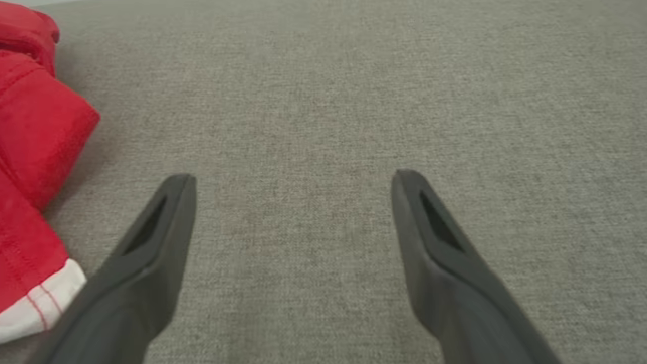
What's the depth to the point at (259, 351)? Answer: About 0.156 metres.
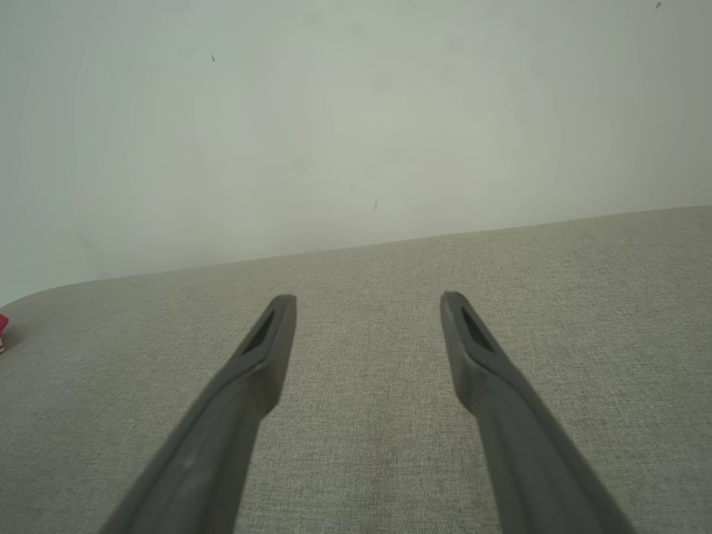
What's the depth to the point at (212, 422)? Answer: About 0.069 metres.
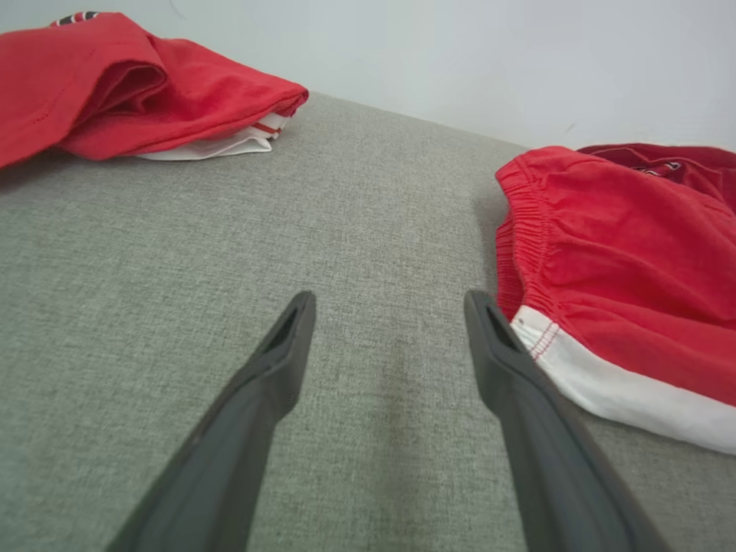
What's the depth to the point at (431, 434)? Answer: About 0.134 metres.
